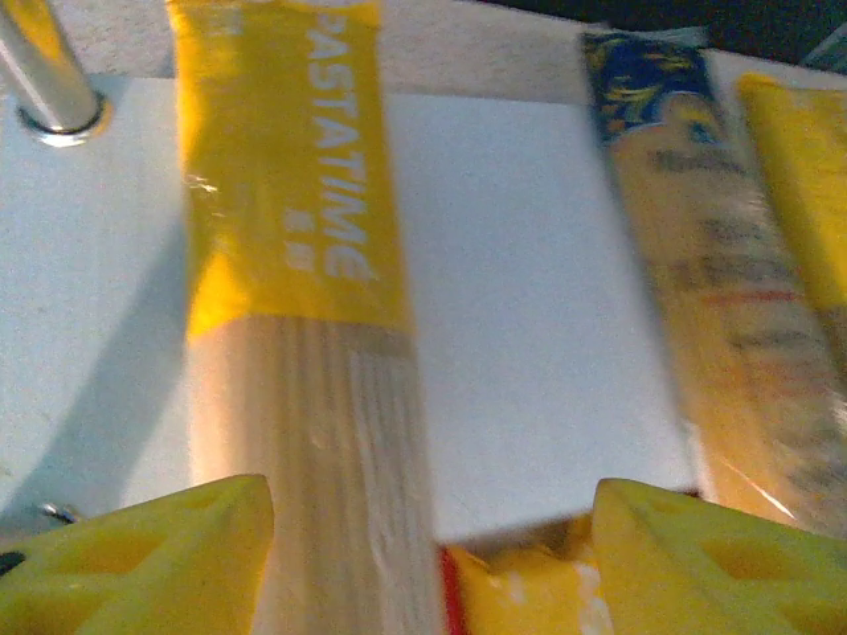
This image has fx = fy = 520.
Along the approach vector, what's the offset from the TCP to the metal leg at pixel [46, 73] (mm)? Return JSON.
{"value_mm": 121}
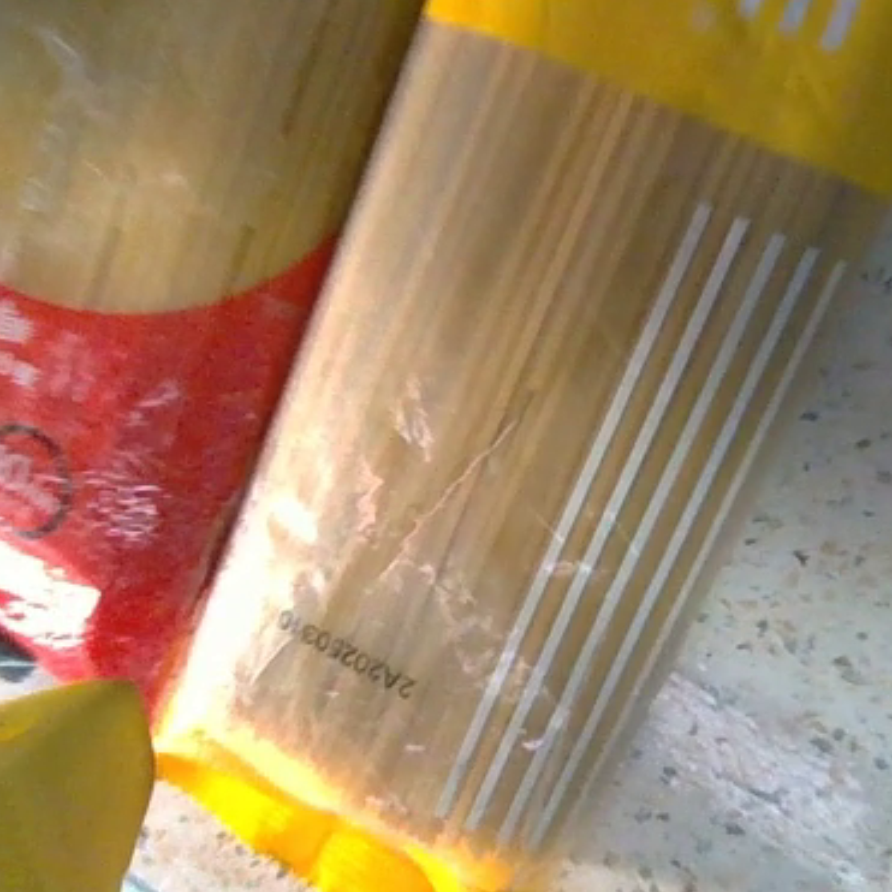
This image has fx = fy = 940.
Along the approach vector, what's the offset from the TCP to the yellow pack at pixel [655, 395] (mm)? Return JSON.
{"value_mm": 55}
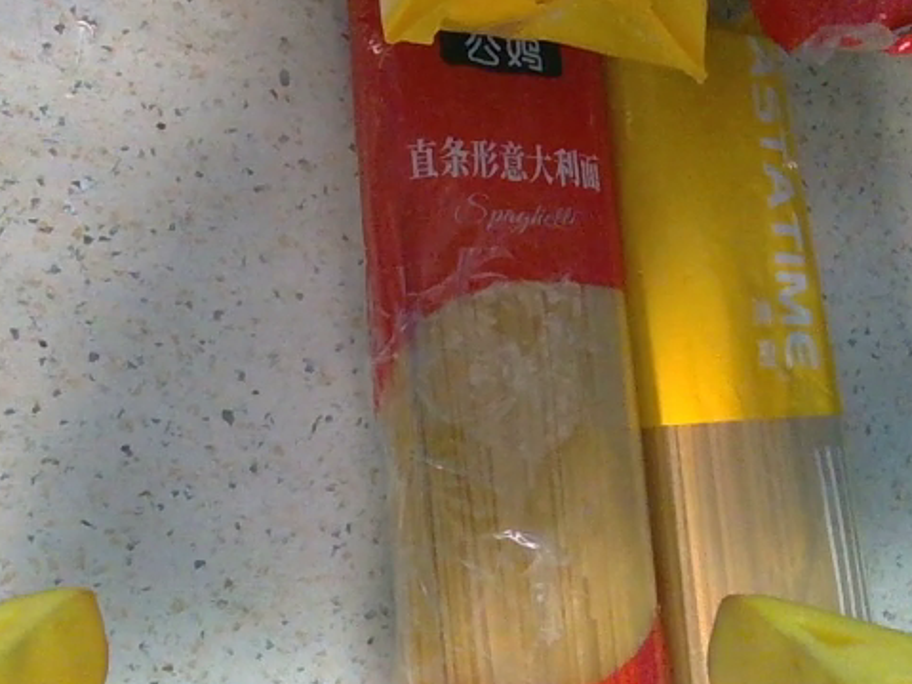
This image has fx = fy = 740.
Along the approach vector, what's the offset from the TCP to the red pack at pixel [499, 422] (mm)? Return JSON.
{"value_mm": 104}
